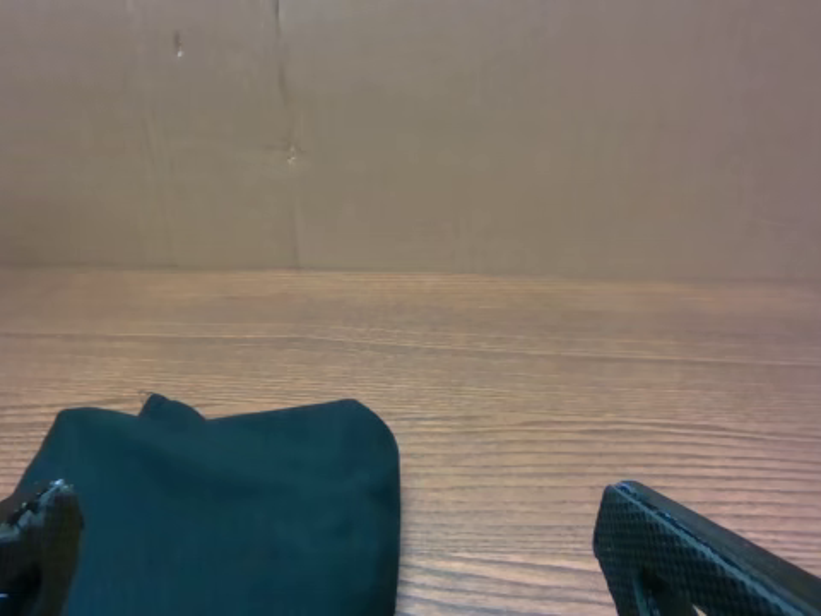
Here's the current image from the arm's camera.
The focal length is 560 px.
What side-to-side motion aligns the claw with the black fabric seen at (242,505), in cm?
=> Left 4.5 cm
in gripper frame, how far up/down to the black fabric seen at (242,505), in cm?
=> Down 12.0 cm
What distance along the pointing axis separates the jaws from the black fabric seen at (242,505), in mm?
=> 123 mm
